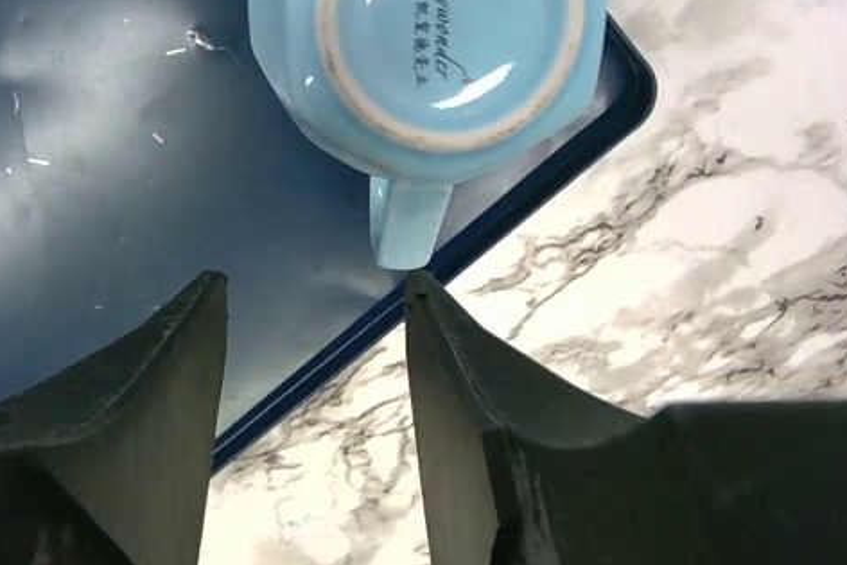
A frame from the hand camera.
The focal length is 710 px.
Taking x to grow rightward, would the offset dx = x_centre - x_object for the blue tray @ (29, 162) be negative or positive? positive
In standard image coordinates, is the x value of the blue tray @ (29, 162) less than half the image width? yes
